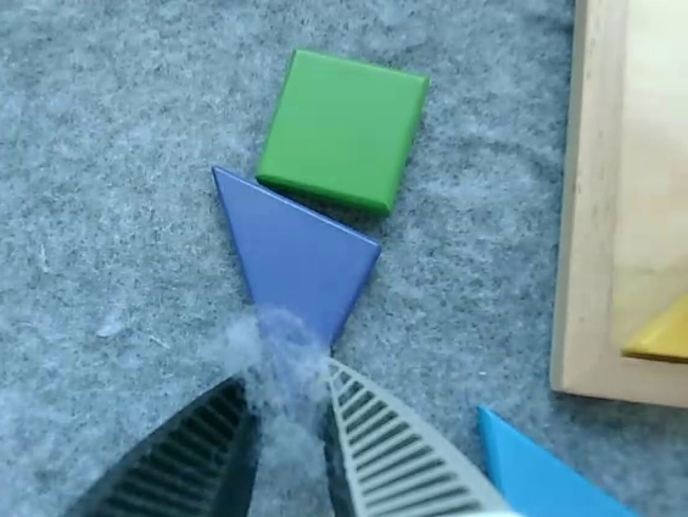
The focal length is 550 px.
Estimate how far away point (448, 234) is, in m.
0.137
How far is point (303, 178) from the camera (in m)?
0.132
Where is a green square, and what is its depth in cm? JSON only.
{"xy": [348, 115], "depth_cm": 13.3}
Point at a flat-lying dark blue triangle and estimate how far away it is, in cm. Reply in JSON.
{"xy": [307, 265], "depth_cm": 13.0}
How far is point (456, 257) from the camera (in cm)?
13.6
